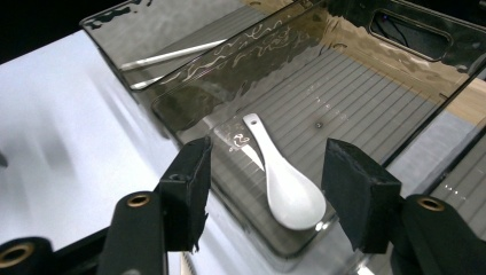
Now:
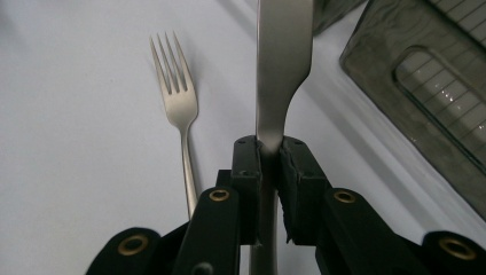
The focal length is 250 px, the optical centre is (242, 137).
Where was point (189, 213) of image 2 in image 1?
out of view
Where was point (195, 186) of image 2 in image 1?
out of view
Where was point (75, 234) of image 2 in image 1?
out of view
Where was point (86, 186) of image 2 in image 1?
out of view
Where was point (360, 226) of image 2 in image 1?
on the gripper
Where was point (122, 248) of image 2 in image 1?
on the gripper
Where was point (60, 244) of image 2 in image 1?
out of view
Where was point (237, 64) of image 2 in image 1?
out of view
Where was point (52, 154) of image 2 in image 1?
out of view
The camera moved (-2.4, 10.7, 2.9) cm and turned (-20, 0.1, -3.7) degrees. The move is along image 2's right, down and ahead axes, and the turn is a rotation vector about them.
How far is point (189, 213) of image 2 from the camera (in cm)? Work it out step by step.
In image 1: out of view, so can't triangulate
Estimated depth ≈ 15.7 cm
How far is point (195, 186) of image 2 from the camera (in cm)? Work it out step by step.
In image 1: out of view, so can't triangulate
Estimated depth ≈ 16.1 cm
